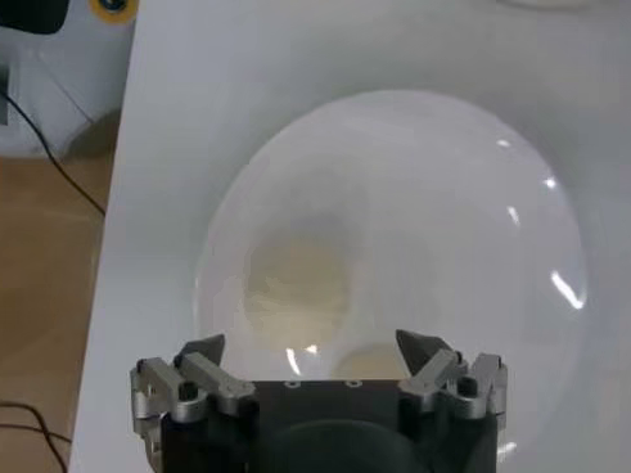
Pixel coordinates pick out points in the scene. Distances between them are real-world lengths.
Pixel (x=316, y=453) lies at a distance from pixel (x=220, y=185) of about 22.7 cm.
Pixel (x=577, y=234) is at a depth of 34.8 cm.
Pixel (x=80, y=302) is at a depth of 102.3 cm.
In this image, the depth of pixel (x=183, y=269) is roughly 31.2 cm.
